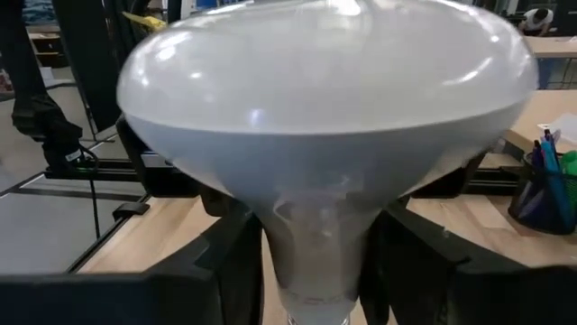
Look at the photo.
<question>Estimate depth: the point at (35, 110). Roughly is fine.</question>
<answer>Looks like 58 cm.</answer>
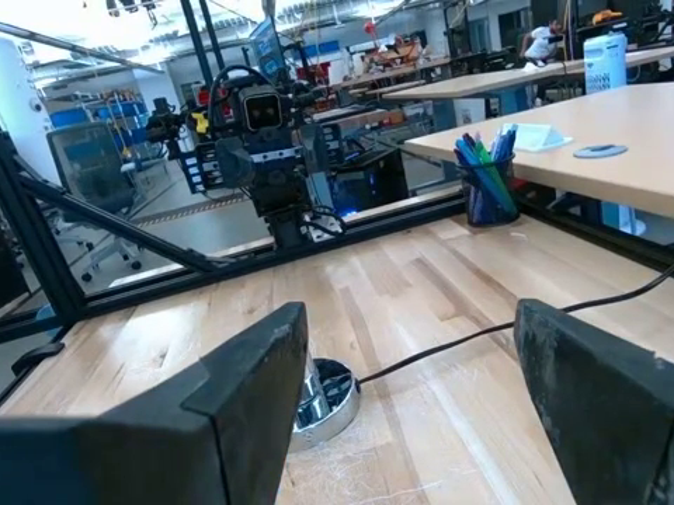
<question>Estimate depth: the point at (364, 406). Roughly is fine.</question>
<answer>Looks like 37 cm.</answer>
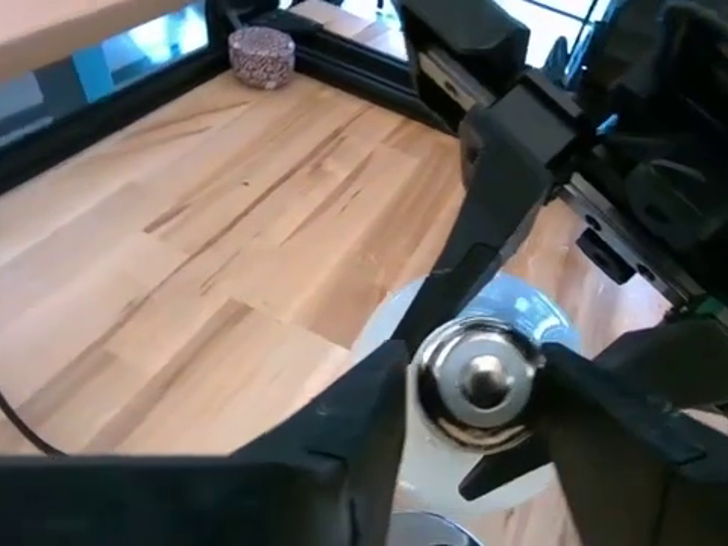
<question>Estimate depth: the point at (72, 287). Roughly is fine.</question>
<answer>Looks like 34 cm.</answer>
